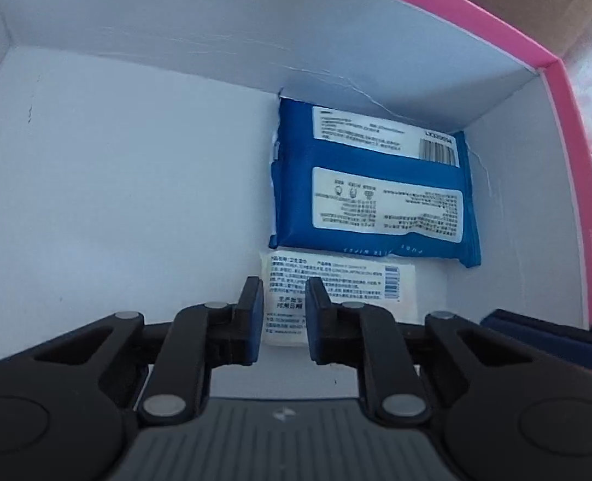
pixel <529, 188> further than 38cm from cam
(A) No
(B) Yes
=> (A)
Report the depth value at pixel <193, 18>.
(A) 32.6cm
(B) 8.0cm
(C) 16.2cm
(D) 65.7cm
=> (C)
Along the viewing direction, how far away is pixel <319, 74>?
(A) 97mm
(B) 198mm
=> (B)
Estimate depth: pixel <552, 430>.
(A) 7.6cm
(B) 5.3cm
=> (B)
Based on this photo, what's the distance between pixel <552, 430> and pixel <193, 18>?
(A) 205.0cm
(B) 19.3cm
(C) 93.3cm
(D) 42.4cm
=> (B)
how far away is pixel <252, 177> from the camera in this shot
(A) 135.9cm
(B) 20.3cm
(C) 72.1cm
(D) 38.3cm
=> (B)
